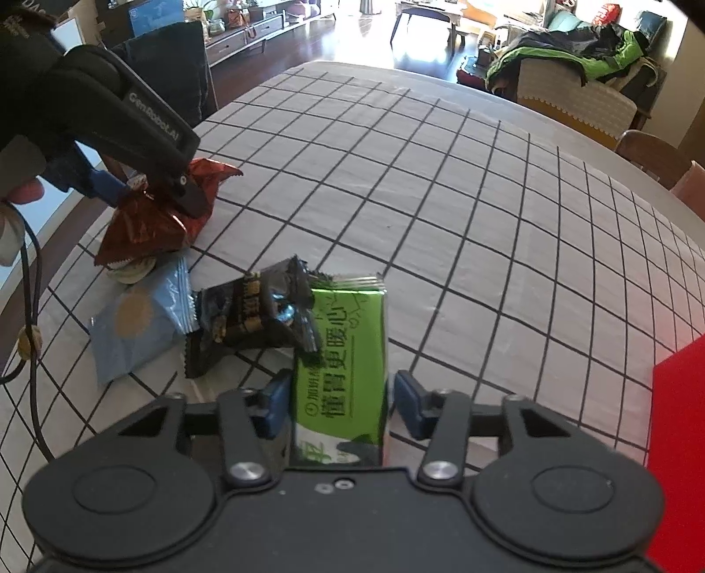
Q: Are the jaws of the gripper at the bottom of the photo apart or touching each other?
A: Apart
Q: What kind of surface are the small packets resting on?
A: They are on a table covered with a white cloth that has a dark grid pattern.
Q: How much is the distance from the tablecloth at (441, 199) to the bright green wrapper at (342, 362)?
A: 16.5 cm.
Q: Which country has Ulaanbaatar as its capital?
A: Ulaanbaatar is the capital of Mongolia.
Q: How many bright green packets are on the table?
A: One
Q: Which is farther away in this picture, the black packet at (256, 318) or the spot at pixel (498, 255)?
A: The spot at pixel (498, 255).
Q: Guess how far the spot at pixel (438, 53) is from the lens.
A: 246.7 cm.
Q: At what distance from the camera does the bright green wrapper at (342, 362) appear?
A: 13.9 cm.
